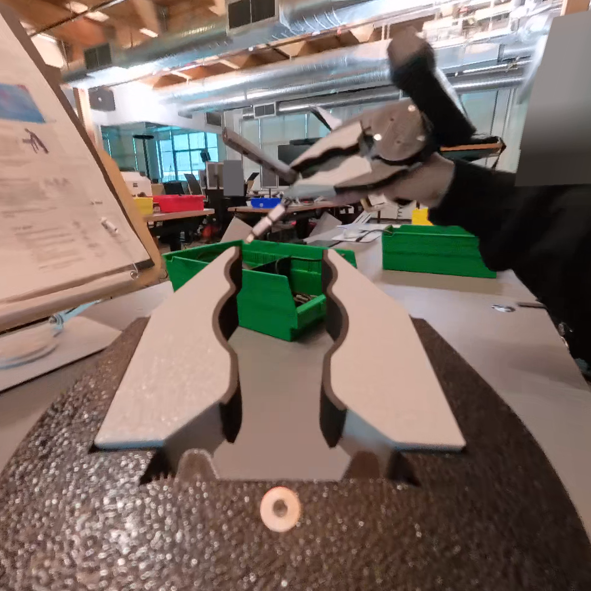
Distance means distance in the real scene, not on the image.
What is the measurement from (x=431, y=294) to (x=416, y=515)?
0.675 metres

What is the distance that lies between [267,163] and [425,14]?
5.597m

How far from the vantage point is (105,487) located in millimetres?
56

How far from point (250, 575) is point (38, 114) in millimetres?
574

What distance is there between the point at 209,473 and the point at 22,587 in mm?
27

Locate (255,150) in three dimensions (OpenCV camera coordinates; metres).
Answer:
(-0.041, -0.148, 0.324)

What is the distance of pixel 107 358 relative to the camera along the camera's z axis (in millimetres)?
80

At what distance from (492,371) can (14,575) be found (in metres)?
0.455

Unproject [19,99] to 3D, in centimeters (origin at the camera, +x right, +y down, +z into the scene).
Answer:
(-35.9, -25.6, 40.1)

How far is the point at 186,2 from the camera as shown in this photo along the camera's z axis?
4.385m

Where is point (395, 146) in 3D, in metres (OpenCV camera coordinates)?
(0.098, -0.147, 0.318)

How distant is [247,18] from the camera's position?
342.8cm

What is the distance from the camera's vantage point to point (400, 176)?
333mm

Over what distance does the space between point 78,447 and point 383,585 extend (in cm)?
5.6

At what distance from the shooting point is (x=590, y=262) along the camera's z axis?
1.033ft

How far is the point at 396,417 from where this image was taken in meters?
0.070

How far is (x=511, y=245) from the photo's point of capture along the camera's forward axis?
337 mm

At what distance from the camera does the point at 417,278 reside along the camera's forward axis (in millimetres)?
803
